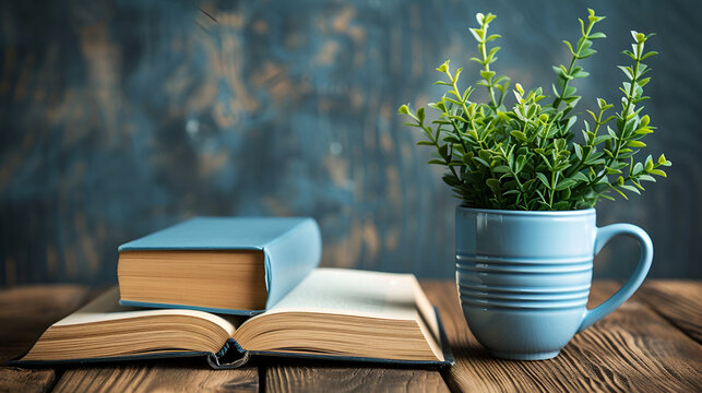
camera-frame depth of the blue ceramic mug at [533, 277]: 58.9 cm
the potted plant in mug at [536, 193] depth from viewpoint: 60.2 cm
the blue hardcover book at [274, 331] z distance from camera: 59.5 cm
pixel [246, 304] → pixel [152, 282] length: 6.5 cm
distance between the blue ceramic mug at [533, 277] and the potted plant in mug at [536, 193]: 5.4 cm
